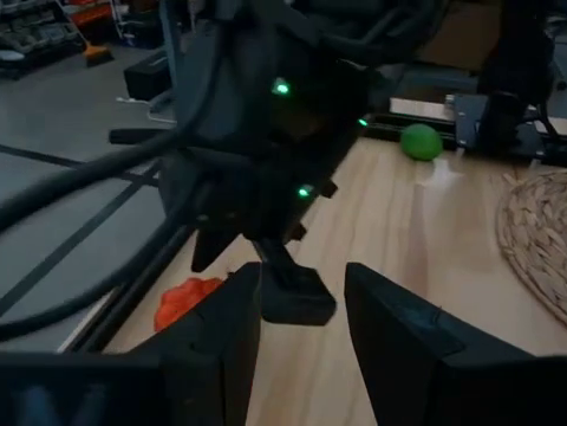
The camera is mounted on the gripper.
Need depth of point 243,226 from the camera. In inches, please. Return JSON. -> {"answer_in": 10.2}
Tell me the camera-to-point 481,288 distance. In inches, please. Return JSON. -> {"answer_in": 15.8}
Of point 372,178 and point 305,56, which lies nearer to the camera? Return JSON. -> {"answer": "point 305,56"}
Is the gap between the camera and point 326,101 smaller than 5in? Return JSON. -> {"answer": false}
